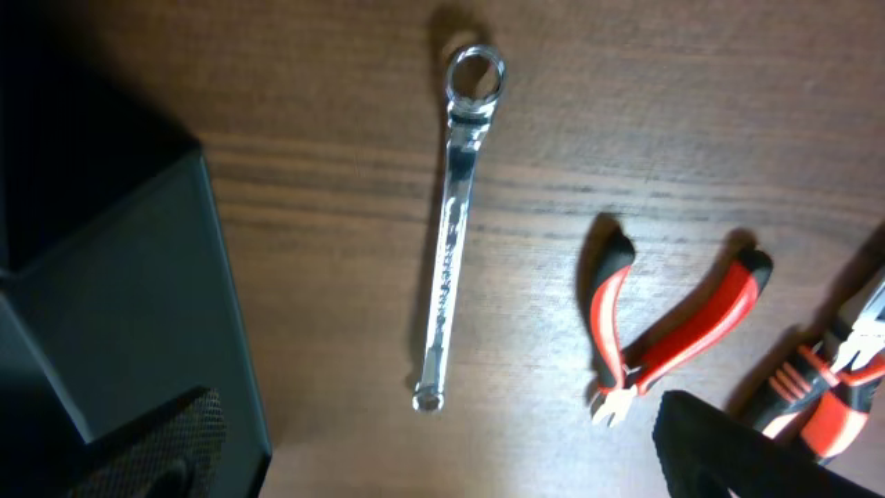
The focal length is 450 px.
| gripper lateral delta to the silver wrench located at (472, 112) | 0.010 metres right |
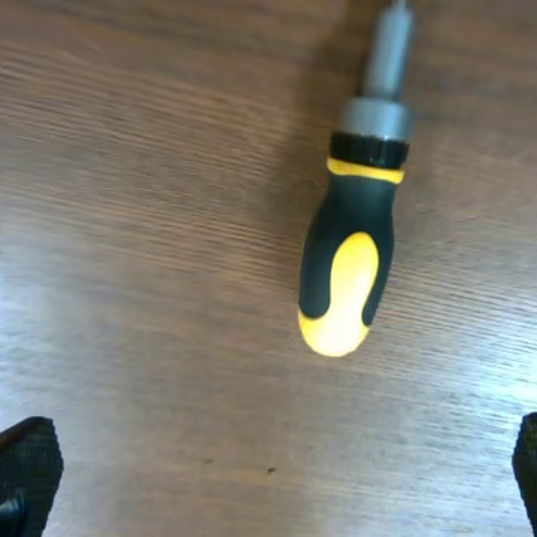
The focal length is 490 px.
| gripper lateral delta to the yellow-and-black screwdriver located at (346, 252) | 0.018 metres right |
